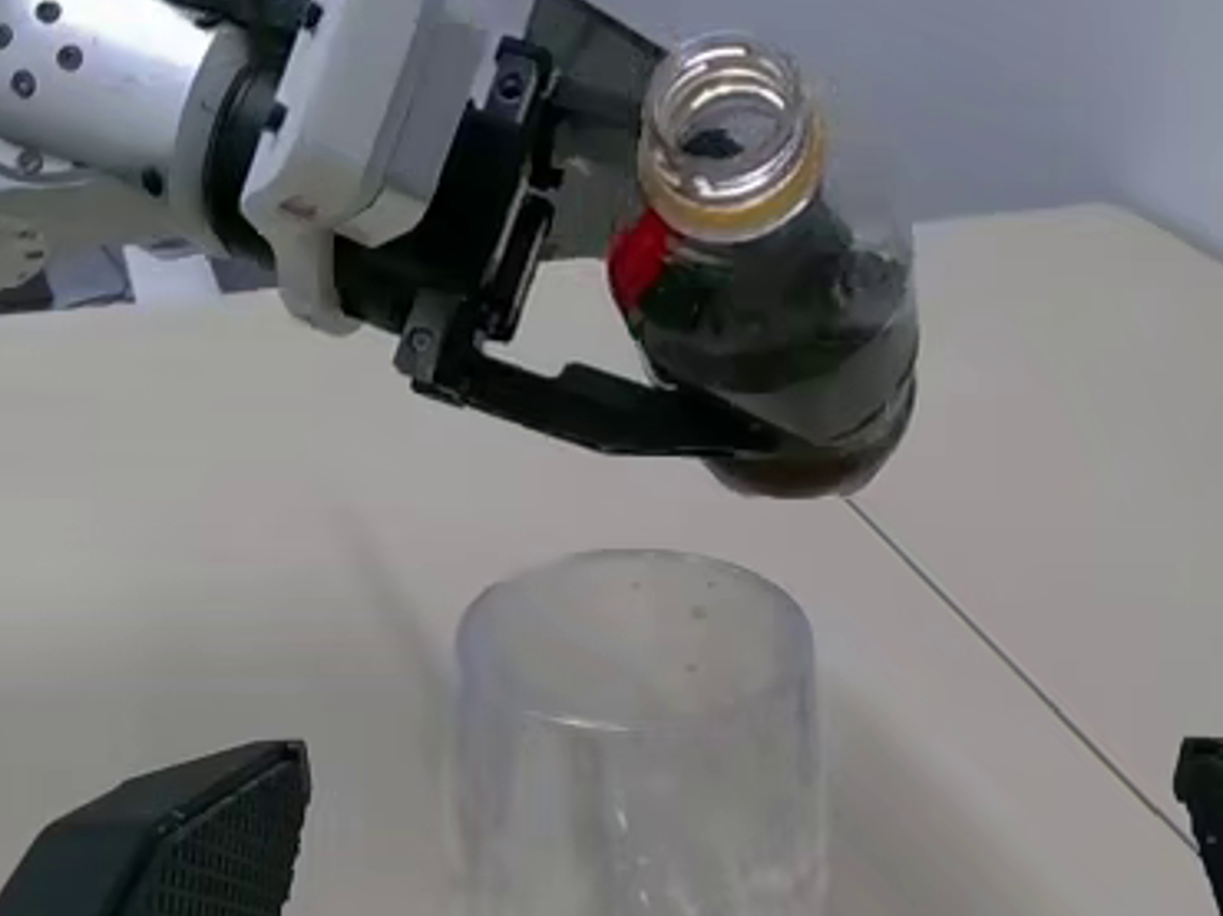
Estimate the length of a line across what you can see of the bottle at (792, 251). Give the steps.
Actual size ≈ 5.0 cm
Edges: (643, 348), (874, 199)
Apparent size = √((874 - 643)² + (348 - 199)²) = 275 px
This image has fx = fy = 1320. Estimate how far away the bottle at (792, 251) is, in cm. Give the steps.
Distance = focal length · actual size / apparent size = 1320 · 5.0 / 275 = 24.0 cm
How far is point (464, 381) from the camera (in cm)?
28.2
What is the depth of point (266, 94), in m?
0.276
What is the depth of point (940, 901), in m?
0.418
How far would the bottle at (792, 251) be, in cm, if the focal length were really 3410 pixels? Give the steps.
Distance = focal length · actual size / apparent size = 3410 · 5.0 / 275 = 62.0 cm
